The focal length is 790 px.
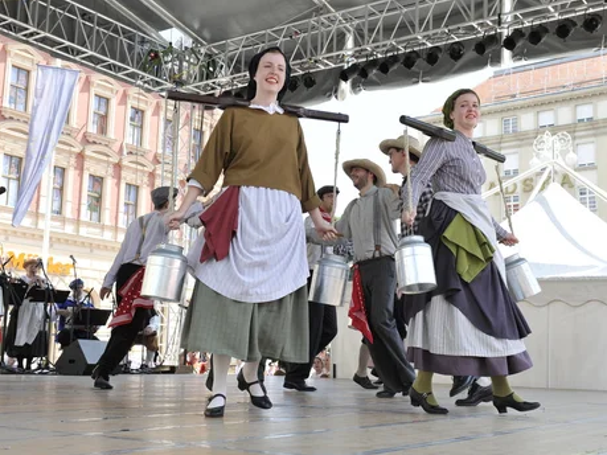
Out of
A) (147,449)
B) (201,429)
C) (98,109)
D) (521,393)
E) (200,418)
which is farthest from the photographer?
(98,109)

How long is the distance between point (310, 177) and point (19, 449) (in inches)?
88.6

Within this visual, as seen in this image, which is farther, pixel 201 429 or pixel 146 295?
pixel 146 295

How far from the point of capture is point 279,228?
12.2 ft

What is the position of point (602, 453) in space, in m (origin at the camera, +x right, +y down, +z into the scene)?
(0.87, 0.66, 2.27)

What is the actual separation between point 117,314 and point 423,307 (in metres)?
2.86

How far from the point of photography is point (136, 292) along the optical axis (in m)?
5.99

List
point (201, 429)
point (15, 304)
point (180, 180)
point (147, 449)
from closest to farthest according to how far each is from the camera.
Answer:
point (147, 449) < point (201, 429) < point (15, 304) < point (180, 180)

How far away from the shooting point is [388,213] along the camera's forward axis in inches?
226

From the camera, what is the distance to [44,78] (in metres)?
15.3

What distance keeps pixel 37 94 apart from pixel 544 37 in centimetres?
969

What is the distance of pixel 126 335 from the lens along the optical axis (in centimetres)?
609

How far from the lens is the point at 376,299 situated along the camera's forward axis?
5.59 metres

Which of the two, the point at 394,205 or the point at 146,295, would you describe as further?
the point at 394,205

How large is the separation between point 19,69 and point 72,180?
3684 millimetres

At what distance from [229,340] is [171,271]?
0.41 m

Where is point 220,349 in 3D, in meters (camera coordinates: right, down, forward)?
(-0.37, 0.54, 3.53)

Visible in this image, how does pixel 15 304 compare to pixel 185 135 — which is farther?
pixel 185 135

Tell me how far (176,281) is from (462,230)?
1.47 metres

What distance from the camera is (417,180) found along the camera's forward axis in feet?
13.5

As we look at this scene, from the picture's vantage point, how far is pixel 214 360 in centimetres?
361

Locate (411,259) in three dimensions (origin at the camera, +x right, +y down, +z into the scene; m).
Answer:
(0.51, 0.15, 3.73)

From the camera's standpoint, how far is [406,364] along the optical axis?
17.9 feet
